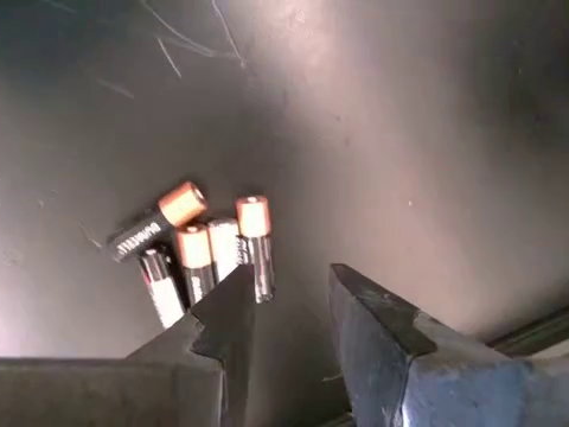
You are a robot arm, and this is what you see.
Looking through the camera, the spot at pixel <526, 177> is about 188 millimetres away.
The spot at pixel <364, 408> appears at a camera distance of 80 millimetres.
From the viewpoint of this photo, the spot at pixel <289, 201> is 182 millimetres away.
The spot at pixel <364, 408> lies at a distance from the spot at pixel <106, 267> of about 148 millimetres.
